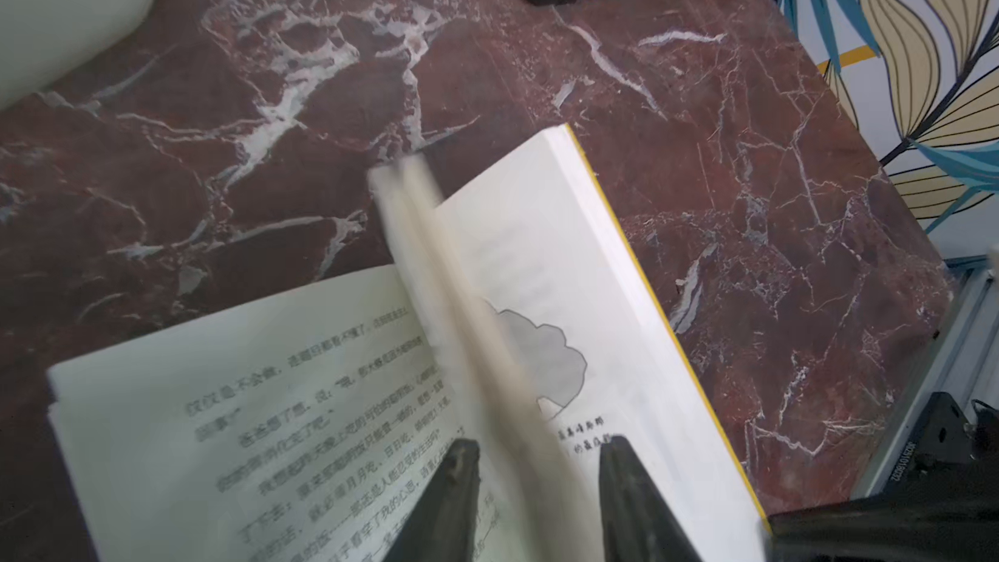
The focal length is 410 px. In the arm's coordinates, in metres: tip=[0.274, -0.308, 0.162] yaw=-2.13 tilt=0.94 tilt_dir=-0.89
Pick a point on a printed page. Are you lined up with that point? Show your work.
Printed page: pixel (540, 245)
Where the gripper would land if lowered vertically: (427, 426)
Gap right in the image ≈ 0.013 m
Gap up in the image ≈ 0.058 m
Image right, in the arm's axes = (cos(yaw), sin(yaw)) = (cos(-2.13), sin(-2.13)) = (-0.531, -0.848)
Image up, in the arm's axes = (-sin(yaw), cos(yaw)) = (0.848, -0.531)
Move = gap right × image right + gap up × image up = 0.013 × (-0.531, -0.848) + 0.058 × (0.848, -0.531) = (0.042, -0.042) m
Target = tip + move = (0.274, -0.308) + (0.042, -0.042) = (0.316, -0.350) m
Distance to move = √(0.042² + (-0.042)²) = 0.059 m
Lined up (within 0.02 m)? 0.059 ≥ 0.02, so no
